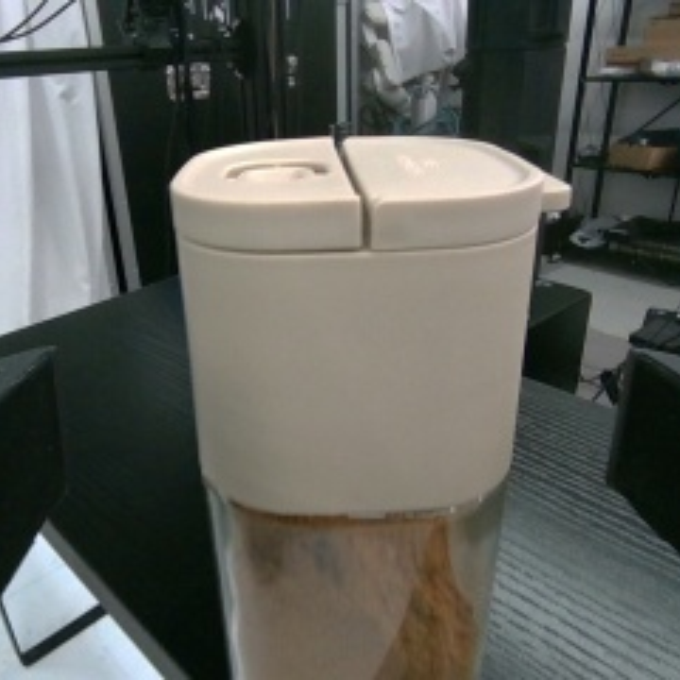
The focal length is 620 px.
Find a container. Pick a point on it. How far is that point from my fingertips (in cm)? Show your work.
Where the fingertips would meet: pixel (328, 374), depth: about 11.2 cm
Container: pixel (358, 245), depth: about 8.4 cm
Ahead = object depth - fingertip depth = 8.4 - 11.2 = -2.8 cm
Right of the fingertips: about 0.2 cm
Down from the fingertips: about -1.9 cm
Straight-line distance = sqrt(ahead^2 + right^2 + down^2) = sqrt((-2.8)^2 + 0.2^2 + (-1.9)^2) = 3.4 cm
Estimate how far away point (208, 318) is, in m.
0.097
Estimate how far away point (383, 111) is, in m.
2.588
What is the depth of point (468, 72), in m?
2.210
